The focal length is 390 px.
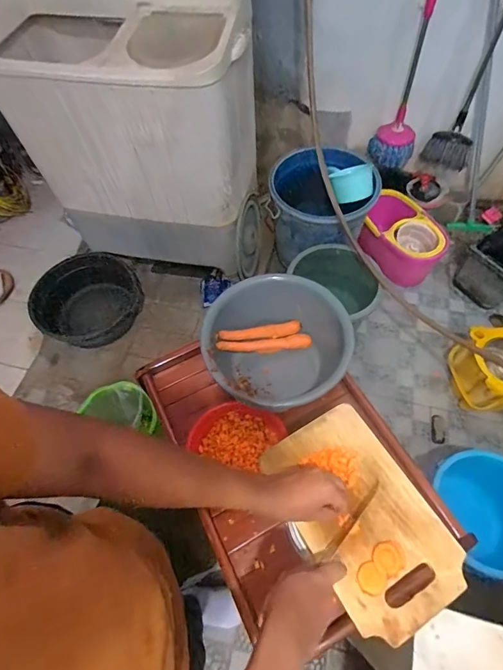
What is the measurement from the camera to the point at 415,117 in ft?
5.410

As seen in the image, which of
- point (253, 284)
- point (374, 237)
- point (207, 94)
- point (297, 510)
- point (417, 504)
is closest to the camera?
point (297, 510)

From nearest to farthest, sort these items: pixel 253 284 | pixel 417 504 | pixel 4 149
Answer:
1. pixel 417 504
2. pixel 253 284
3. pixel 4 149

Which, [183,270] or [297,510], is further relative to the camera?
[183,270]

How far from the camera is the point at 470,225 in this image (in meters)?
1.811

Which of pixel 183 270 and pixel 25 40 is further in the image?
pixel 183 270

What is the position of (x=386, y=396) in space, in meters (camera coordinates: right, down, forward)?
(0.520, 0.235, 1.489)

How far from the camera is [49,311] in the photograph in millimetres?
1611

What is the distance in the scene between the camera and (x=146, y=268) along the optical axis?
1704mm

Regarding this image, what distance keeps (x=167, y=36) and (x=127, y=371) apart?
114.7 centimetres

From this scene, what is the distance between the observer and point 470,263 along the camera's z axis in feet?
5.361

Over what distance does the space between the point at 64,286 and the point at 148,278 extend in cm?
34.1

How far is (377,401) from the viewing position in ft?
4.869

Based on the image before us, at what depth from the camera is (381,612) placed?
510mm

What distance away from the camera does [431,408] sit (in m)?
1.446

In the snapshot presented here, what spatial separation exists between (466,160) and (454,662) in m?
1.767

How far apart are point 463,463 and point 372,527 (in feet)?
2.314

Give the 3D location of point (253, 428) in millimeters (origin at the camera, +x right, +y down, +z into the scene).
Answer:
(4, 191, 803)

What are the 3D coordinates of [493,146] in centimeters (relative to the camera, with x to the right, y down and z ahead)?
(106.7, -82.9, 168.1)

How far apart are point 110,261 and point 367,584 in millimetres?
1533

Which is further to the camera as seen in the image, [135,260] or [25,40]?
[135,260]

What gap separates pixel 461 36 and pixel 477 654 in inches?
71.93

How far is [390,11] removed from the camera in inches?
66.25
